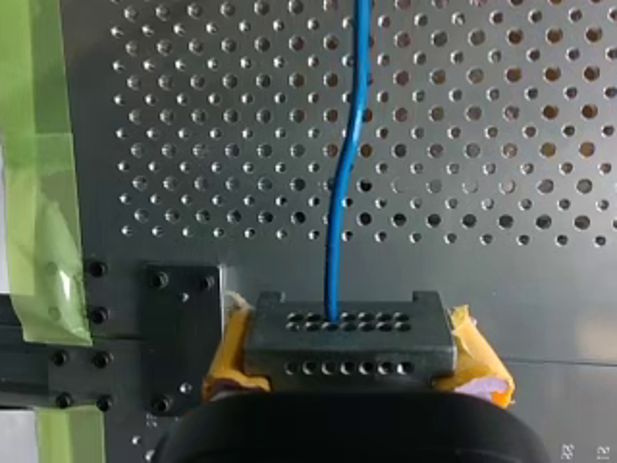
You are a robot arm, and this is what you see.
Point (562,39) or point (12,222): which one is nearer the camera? Point (562,39)
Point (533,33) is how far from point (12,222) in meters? About 0.334 m
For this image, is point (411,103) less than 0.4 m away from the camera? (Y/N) Y
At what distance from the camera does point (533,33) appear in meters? About 0.308 m
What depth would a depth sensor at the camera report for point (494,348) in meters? About 0.332 m
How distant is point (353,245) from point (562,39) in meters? About 0.158 m
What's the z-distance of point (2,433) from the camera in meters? About 0.410 m
